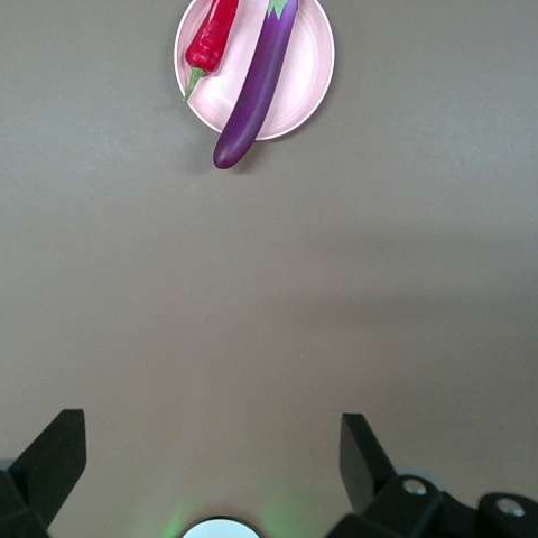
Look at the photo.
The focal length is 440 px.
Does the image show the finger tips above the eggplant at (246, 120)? No.
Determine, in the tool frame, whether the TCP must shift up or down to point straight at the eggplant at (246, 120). Go up.
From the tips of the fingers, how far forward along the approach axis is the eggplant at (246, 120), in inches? Something like 14.6 in.
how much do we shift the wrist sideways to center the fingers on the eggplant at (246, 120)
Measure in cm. 1.5 cm to the right.
